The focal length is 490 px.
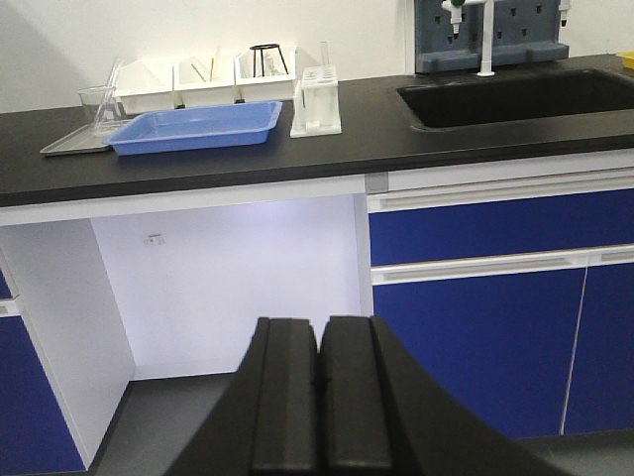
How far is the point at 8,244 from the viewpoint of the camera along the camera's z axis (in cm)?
90.7

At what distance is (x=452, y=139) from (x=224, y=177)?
38.8 cm

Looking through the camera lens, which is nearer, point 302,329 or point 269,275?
point 302,329

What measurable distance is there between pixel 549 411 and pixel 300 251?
0.665m

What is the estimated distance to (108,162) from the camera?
909mm

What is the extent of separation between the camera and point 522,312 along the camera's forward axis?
92.4 cm

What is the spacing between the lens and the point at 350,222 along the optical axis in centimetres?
124.2

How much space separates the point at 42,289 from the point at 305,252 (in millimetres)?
601

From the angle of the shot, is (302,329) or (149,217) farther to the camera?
(149,217)

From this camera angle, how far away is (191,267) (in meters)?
1.291

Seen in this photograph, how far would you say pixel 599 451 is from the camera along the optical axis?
1106 millimetres

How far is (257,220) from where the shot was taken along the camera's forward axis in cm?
123.8

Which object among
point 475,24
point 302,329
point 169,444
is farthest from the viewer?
point 475,24

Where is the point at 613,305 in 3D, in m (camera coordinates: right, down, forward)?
(0.555, 0.155, 0.915)

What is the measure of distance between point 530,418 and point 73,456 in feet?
3.308

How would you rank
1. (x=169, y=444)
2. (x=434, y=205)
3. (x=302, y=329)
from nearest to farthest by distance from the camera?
(x=302, y=329) → (x=434, y=205) → (x=169, y=444)

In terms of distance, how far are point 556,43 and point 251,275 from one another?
3.442ft

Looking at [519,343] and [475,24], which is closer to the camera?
[519,343]

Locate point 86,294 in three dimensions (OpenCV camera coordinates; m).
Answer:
(-0.550, 0.171, 1.180)

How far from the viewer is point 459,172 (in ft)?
2.626

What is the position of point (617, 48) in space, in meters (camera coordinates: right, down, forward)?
(0.881, -0.510, 1.429)

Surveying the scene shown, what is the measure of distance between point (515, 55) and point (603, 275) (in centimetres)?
69.4

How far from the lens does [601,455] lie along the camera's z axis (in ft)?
3.603
